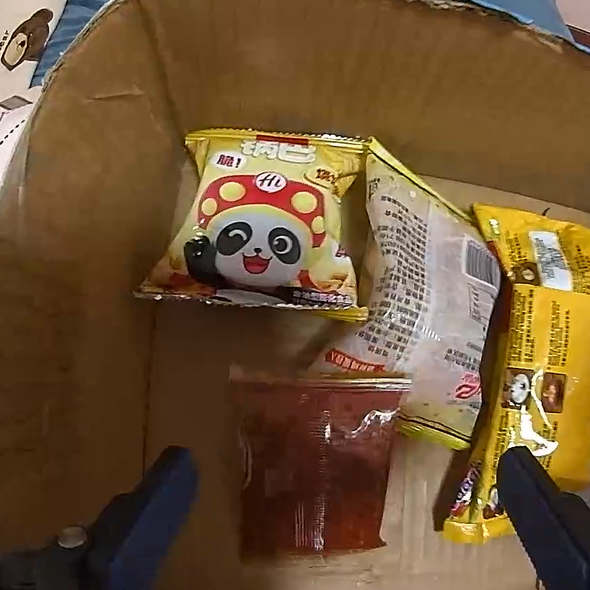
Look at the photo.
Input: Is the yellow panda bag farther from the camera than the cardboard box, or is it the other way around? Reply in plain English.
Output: The farther one is the yellow panda bag.
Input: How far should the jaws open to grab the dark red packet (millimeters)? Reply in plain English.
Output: About 54 mm.
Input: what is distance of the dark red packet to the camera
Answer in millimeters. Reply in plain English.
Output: Estimated at 145 mm.
